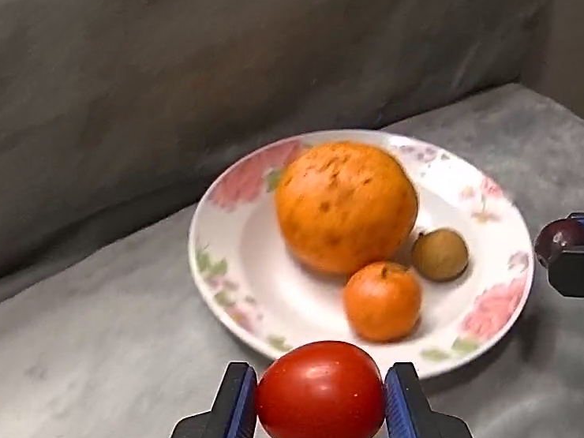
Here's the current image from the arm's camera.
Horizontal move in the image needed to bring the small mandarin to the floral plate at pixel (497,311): right.
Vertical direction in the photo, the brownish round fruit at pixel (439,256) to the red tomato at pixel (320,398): down.
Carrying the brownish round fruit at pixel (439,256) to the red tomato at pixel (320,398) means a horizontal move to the left in the frame.
